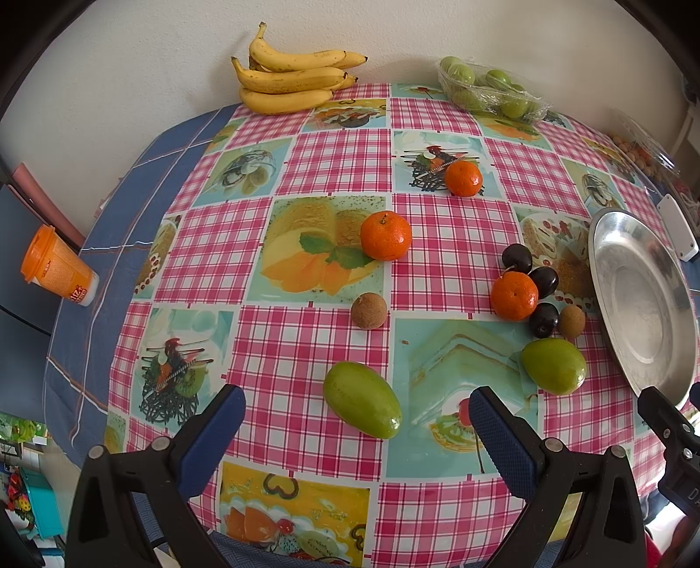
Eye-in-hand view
<question>Of the small brown fruit @ 368,312 and the tangerine @ 514,292, how many sit further right in the photo than the tangerine @ 514,292: none or one?
Options: none | one</question>
<answer>none</answer>
<question>If a spotlight sweeping sideways lit the tangerine @ 514,292 first and then the small brown fruit @ 368,312, which way was it moving, right or left?
Options: left | right</question>
<answer>left</answer>
